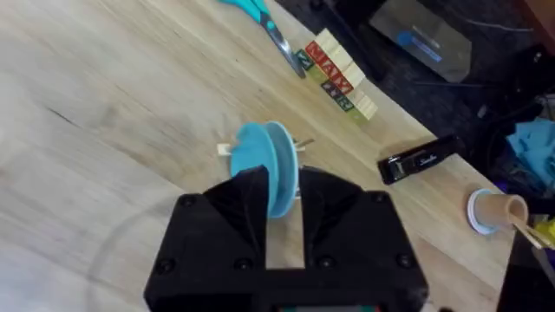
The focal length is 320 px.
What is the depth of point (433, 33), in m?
1.787
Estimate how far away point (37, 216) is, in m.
0.342
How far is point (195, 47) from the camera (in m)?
0.433
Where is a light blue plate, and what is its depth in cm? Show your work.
Pixel: (282, 139)
Edges: (280, 123), (284, 214)
Size in the image = √((284 - 280)² + (214 - 123)²) = 91 px
Actual size ≈ 10.1 cm
Distance from the camera = focal length · actual size / size in the image = 320 · 10.1 / 91 = 35.5 cm
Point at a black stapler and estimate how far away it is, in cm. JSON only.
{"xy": [405, 164], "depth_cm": 48.4}
